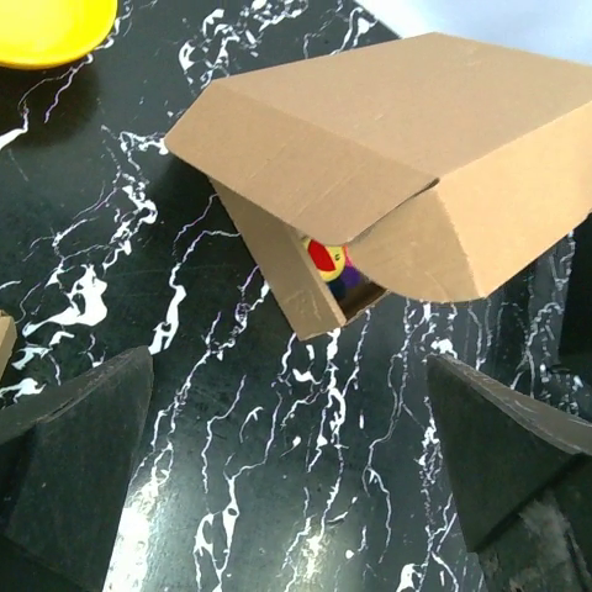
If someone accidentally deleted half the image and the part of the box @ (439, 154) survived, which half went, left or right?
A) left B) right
A) left

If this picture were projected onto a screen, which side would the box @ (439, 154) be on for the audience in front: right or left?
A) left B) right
B) right

